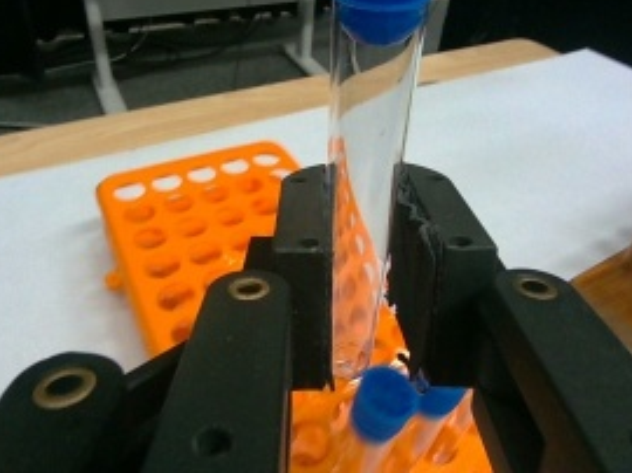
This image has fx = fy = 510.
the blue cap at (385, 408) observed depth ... 13.1 cm
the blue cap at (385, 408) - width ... 1.4 cm
